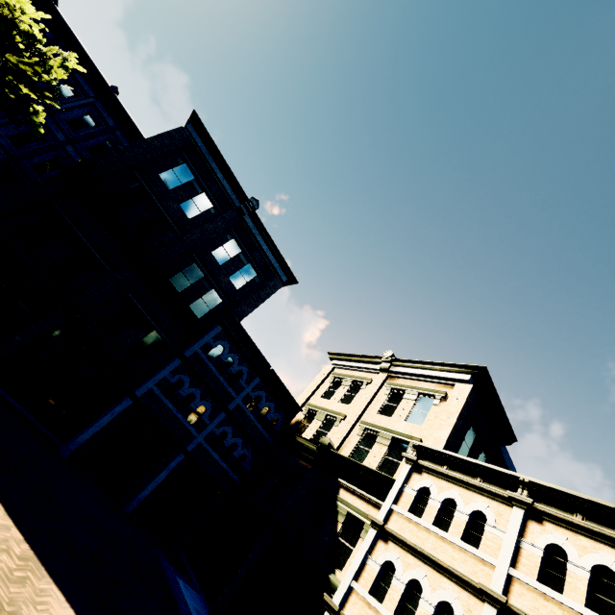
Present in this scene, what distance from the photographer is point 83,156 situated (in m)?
18.1

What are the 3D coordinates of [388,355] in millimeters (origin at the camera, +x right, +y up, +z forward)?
(5232, -3065, 19812)

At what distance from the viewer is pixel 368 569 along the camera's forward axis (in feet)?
34.4

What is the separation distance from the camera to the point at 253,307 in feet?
64.3

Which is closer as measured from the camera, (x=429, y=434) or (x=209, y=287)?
(x=429, y=434)

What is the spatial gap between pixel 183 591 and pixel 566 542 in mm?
13360

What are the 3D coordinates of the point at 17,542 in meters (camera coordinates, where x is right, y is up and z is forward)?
(-6.29, -5.10, 6.67)

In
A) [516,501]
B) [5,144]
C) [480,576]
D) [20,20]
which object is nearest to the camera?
[480,576]

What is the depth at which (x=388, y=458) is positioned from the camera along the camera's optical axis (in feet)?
48.0

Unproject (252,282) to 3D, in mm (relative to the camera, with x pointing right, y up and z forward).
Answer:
(-3583, 1651, 19938)

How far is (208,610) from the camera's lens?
12.6 meters

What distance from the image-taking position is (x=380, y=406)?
17.6m

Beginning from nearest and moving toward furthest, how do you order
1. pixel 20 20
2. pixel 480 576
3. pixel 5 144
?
pixel 480 576
pixel 20 20
pixel 5 144

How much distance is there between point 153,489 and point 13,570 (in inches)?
401

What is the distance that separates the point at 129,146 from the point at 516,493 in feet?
72.5

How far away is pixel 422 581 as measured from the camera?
9.45m

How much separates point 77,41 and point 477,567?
3070 cm

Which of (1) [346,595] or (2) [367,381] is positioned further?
(2) [367,381]

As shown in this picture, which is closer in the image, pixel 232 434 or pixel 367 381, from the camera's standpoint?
pixel 232 434

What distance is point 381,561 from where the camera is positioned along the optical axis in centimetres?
1047

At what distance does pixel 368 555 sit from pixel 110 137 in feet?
83.2

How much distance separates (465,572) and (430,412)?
7.01 m

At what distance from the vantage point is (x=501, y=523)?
9.67 meters
